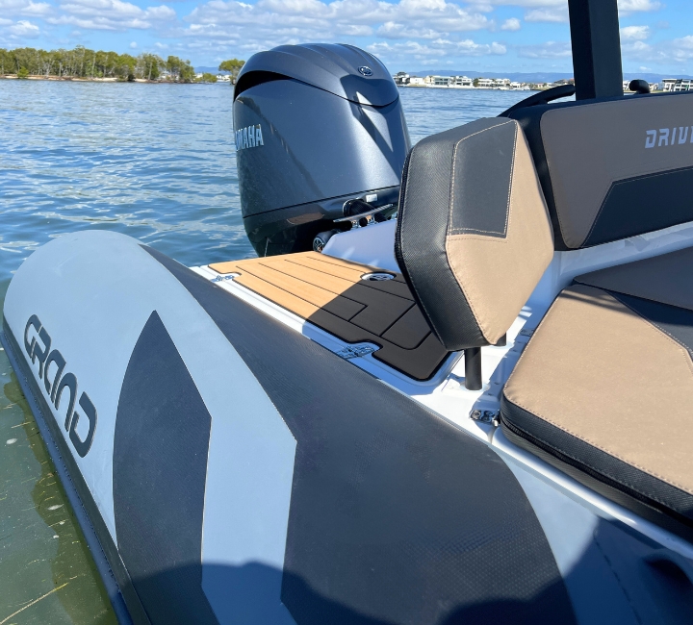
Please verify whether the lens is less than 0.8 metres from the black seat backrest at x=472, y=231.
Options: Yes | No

No

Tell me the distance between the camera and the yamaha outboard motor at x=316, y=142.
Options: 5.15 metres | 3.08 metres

3.08 metres

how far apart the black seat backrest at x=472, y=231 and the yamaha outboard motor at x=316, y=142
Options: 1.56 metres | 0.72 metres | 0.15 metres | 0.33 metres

1.56 metres

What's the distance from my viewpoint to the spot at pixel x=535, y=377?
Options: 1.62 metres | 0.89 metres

1.62 metres

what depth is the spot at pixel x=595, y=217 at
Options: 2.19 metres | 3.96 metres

2.19 metres

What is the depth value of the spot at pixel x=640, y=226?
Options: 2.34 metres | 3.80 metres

2.34 metres

